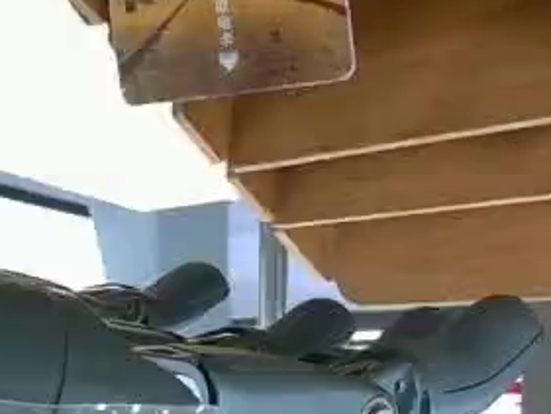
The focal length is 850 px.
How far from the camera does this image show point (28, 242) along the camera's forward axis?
3.647 metres

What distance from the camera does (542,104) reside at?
0.548 ft

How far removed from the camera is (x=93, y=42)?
405 millimetres

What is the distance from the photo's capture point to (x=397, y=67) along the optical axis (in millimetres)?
182

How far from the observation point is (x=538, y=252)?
0.215 m

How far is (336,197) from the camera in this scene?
211mm

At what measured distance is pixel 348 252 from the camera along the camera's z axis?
0.233m

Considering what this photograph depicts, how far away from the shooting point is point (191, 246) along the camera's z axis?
5.178 ft
